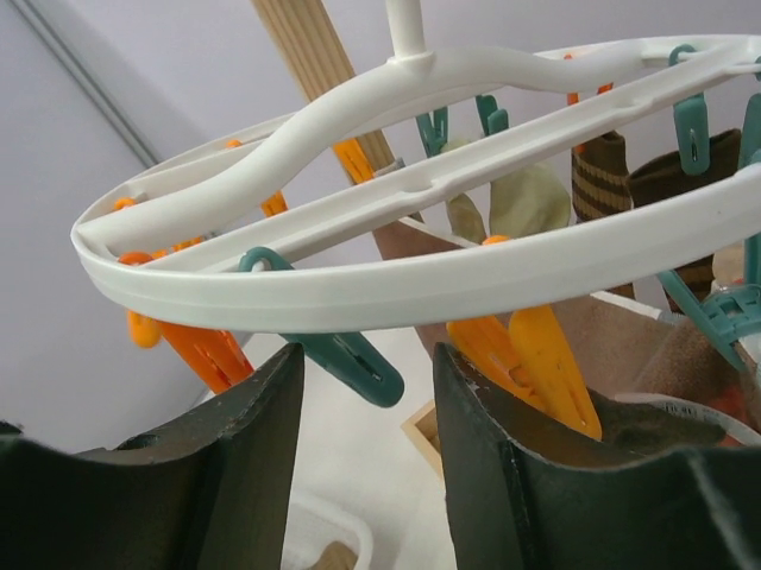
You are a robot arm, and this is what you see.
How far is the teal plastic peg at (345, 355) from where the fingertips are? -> 1.2 centimetres
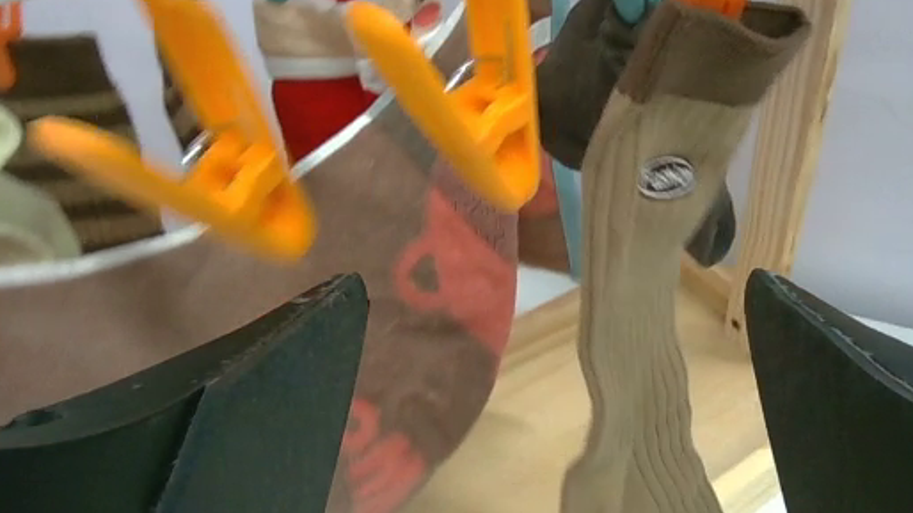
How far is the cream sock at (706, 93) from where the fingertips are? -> 7.6 centimetres
